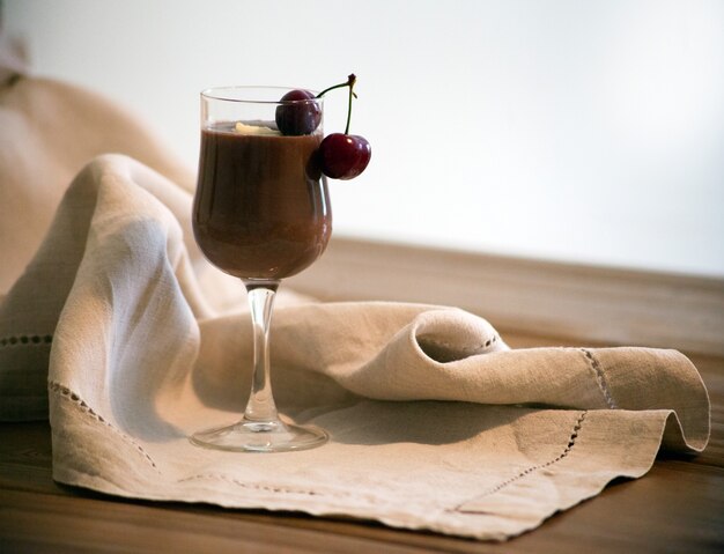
Query: What is the real-world size of the glass foot at its longest (metres)? Tell me briefly.
Result: Best guess, 0.061 m.
Query: is the wine glass located at column 260, row 229 over 0.11 m wide
Return a boolean.
Result: False
Query: Longest side of the glass rim — how long (metres)? Tell me briefly.
Result: Somewhere around 0.054 m.
